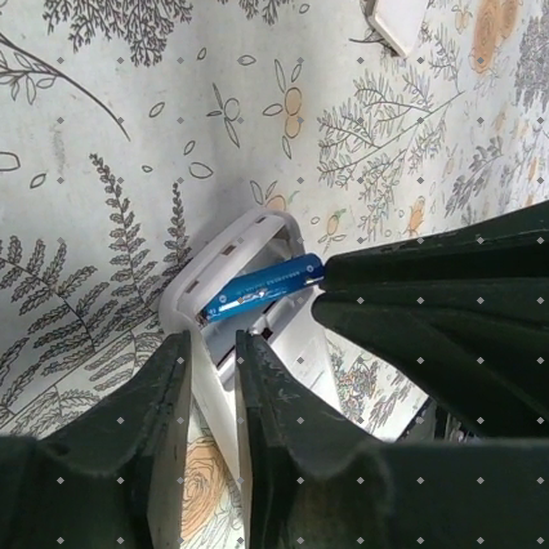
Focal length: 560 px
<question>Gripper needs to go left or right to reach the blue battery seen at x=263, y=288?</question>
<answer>right</answer>
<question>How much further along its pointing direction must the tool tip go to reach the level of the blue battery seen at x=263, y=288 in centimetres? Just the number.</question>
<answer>2</answer>
